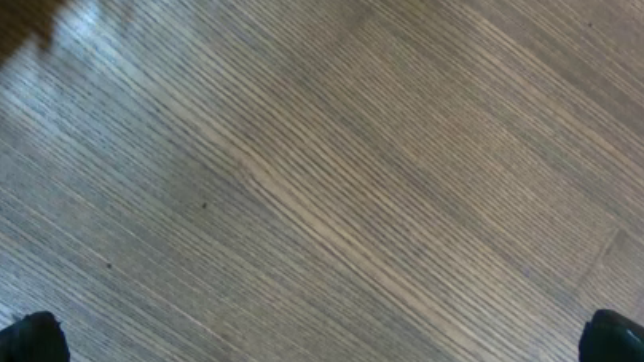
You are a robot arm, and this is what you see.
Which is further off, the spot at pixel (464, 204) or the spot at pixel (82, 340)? the spot at pixel (464, 204)
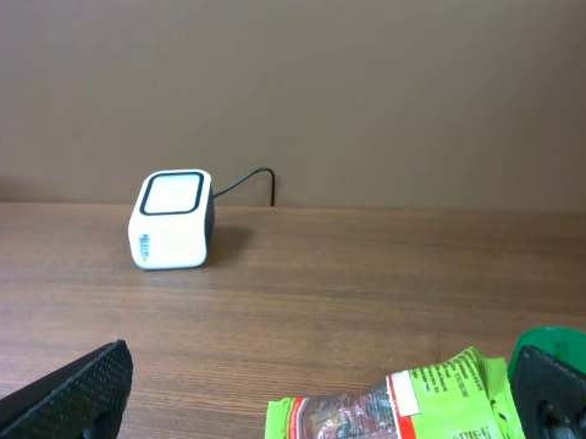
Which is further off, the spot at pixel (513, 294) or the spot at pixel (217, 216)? the spot at pixel (217, 216)
